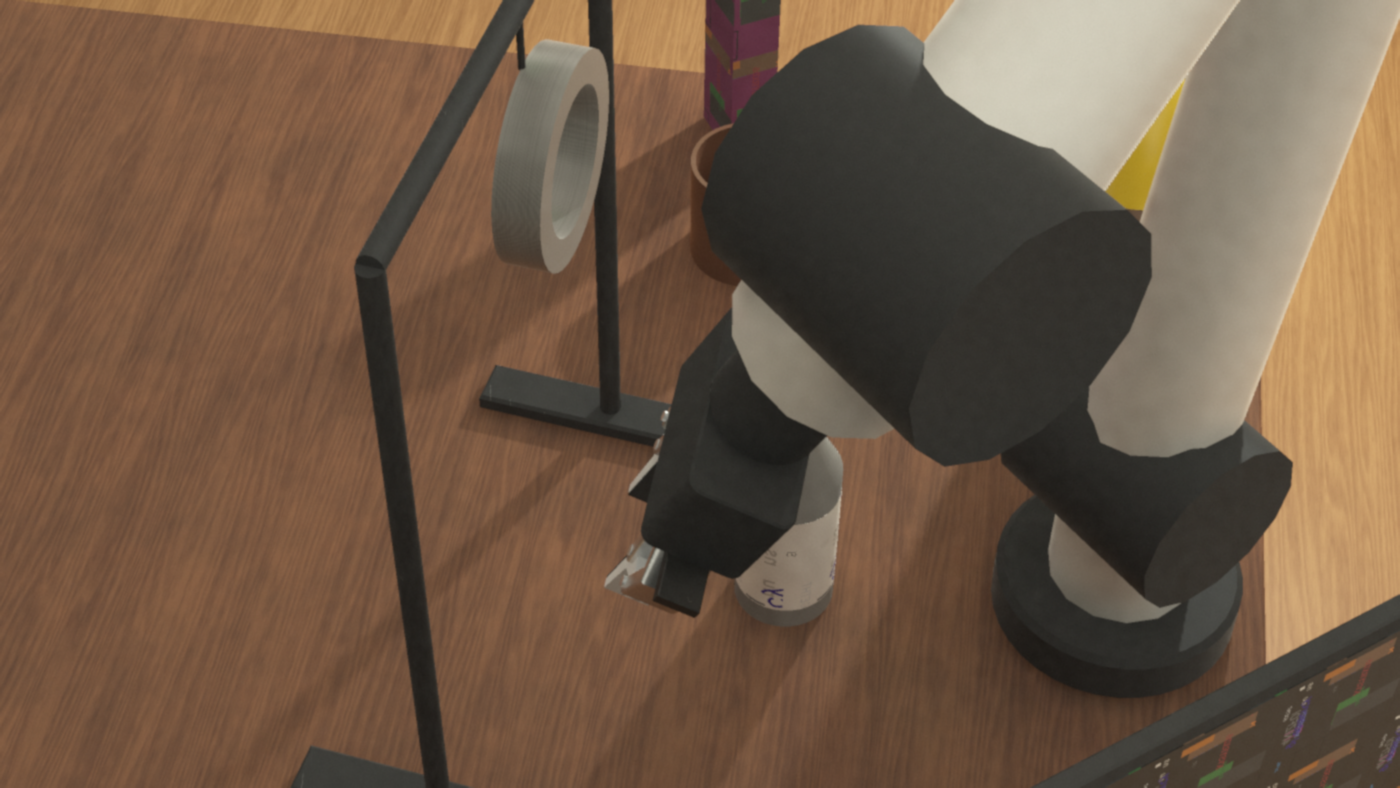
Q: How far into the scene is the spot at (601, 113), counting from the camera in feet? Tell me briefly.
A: Roughly 3.8 ft from the viewpoint.
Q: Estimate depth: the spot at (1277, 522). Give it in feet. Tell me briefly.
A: Approximately 7.1 ft.
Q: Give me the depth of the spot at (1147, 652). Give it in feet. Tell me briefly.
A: The depth is 4.2 ft.
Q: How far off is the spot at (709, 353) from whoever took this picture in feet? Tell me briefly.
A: It's roughly 3.0 ft from the lens.
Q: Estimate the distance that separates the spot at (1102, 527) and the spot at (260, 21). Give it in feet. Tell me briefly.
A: They're about 5.5 ft apart.
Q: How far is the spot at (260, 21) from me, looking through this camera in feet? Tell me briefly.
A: The depth is 8.7 ft.
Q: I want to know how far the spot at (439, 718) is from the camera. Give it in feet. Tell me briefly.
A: Roughly 3.8 ft from the viewpoint.
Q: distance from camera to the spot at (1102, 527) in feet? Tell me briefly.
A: 4.0 ft, roughly.
